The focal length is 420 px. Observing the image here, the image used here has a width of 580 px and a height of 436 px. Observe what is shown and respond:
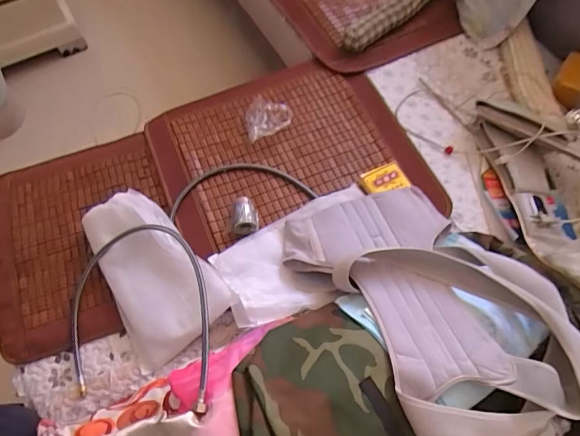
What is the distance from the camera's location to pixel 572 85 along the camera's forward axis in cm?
102.3

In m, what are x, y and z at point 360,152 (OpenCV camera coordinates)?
(0.169, -0.157, 1.009)

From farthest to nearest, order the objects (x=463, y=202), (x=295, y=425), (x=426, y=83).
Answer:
(x=426, y=83), (x=463, y=202), (x=295, y=425)

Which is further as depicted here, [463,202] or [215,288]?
[463,202]

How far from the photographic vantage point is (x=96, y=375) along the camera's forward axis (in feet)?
2.517

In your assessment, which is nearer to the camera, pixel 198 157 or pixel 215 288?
pixel 215 288

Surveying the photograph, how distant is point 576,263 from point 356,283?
1.279 ft

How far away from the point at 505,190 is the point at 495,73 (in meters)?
0.377

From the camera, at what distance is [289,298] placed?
78.3 centimetres

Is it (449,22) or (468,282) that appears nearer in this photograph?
(468,282)

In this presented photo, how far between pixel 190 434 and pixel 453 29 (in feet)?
3.919

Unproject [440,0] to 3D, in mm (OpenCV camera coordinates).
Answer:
(428, -614, 1202)

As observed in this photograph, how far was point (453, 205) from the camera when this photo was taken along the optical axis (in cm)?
92.7

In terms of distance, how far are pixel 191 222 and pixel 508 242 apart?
0.673m

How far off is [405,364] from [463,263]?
0.687 feet

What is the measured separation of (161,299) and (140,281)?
58mm

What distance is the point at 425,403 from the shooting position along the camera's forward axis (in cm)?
59.2

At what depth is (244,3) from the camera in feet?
4.832

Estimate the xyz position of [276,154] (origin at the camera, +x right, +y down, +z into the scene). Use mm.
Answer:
(-32, -149, 996)

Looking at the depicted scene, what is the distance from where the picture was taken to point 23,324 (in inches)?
31.66

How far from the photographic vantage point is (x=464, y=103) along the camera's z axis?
1071 mm

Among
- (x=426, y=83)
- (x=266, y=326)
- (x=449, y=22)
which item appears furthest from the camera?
(x=449, y=22)

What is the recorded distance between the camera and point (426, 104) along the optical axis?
1.070 meters
